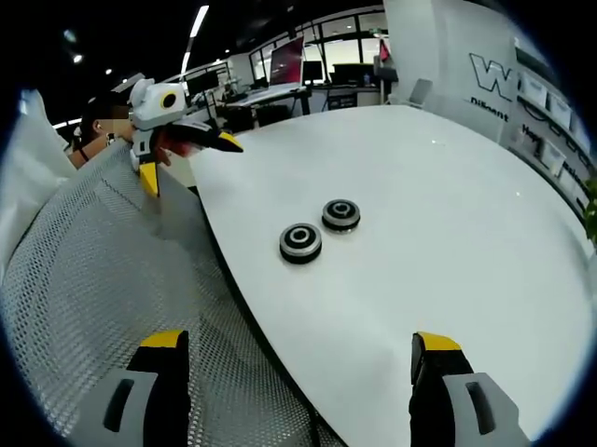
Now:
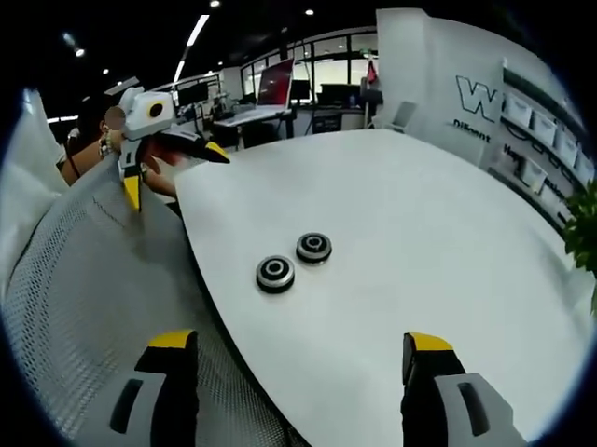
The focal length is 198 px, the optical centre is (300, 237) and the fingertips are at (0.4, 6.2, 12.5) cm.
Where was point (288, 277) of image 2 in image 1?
[314, 246]
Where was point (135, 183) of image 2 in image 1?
[152, 170]
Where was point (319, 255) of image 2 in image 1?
[347, 222]
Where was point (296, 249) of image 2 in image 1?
[322, 216]
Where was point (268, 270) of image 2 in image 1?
[292, 238]
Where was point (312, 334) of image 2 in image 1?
[341, 308]
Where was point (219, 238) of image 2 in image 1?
[239, 213]
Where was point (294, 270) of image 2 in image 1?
[321, 238]
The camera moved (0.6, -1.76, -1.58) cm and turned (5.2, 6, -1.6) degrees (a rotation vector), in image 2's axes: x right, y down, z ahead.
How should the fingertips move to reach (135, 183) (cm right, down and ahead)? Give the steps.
Same point in image 1: (152, 170)
Lens distortion: too large to triangulate
Depth ~ 16.5 cm
Right of the camera ~ -19.3 cm
Down from the camera ~ -6.3 cm
Offset = (right, down, depth) - fingertips = (-19.3, -6.3, 16.5) - (0.4, 6.2, 12.5) = (-19.7, -12.5, 4.0) cm
Would closing now pinch that exact spot? no
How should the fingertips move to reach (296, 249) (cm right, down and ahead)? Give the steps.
Same point in image 1: (322, 216)
Lens distortion: small
Corrected for the turn = (322, 216) rotated by (-5.2, -6, 1.6) degrees = (301, 234)
Parallax in y = 234 - 249 = -15 px
Pixels from centre = 234 - 237 = -3 px
Depth = (focal length * move down - pixels from centre * move ahead) / parallax = (198 * (-1.76) - (-3) * (-1.58)) / (-15) = (-348.48 - 4.74) / (-15) = -353.22 / (-15) = 23.5 cm
Right of the camera = (x - centre x) * depth / focal length = (296 - 300) * 23.5 / 198 = -0.5 cm
Down from the camera = (y - centre y) * depth / focal length = (249 - 237) * 23.5 / 198 = 1.4 cm
Offset = (right, down, depth) - fingertips = (-0.5, 1.4, 23.5) - (0.4, 6.2, 12.5) = (-0.9, -4.8, 11.0) cm
Would closing now pinch that exact spot? no
